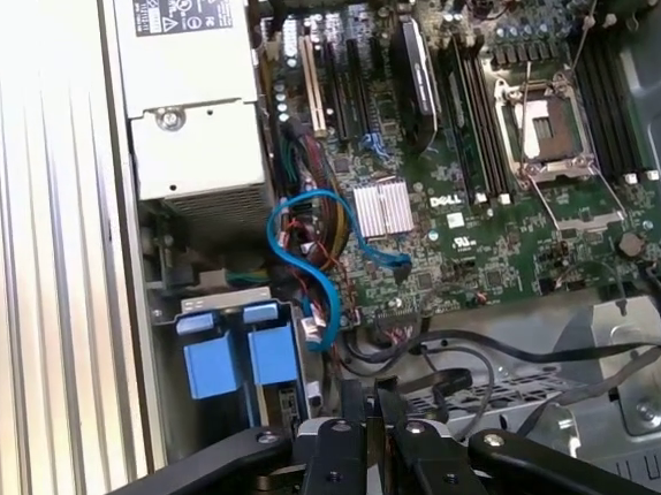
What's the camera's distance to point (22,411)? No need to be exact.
35 centimeters.
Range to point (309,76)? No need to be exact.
38 centimeters.
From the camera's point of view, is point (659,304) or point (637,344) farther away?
Point (659,304).
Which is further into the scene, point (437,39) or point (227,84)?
Point (437,39).
